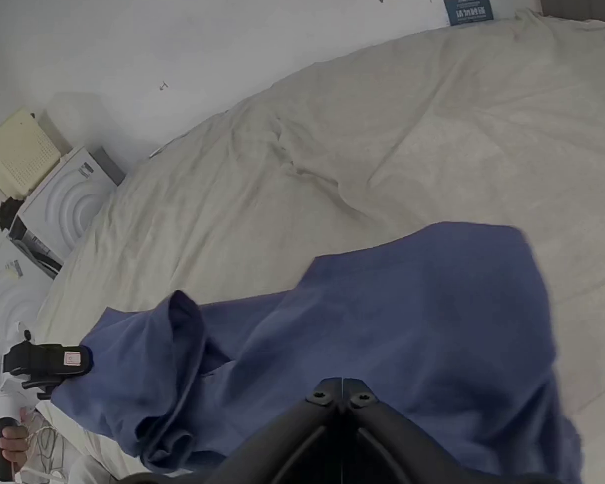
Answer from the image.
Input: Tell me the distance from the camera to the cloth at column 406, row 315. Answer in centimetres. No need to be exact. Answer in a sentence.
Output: The cloth at column 406, row 315 lies at roughly 14 centimeters from the camera.
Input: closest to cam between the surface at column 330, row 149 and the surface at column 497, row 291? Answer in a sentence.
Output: Comparing the surface at column 330, row 149 with the surface at column 497, row 291, the nearer to the camera is the surface at column 497, row 291.
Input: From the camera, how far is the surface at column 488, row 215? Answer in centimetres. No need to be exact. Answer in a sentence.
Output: The camera is separated from the surface at column 488, row 215 by 20 centimeters.
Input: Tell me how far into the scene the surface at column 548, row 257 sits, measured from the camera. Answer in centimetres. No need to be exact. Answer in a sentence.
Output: The estimated depth of the surface at column 548, row 257 from the camera is 15 centimeters.
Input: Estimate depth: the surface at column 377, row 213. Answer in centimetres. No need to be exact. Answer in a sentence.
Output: Seen from the camera, the surface at column 377, row 213 lies at a depth of 26 centimeters.
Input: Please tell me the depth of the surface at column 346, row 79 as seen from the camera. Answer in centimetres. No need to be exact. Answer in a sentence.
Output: The range from the camera to the surface at column 346, row 79 is 59 centimeters.
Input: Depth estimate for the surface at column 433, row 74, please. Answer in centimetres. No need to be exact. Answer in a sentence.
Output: The range from the camera to the surface at column 433, row 74 is 41 centimeters.
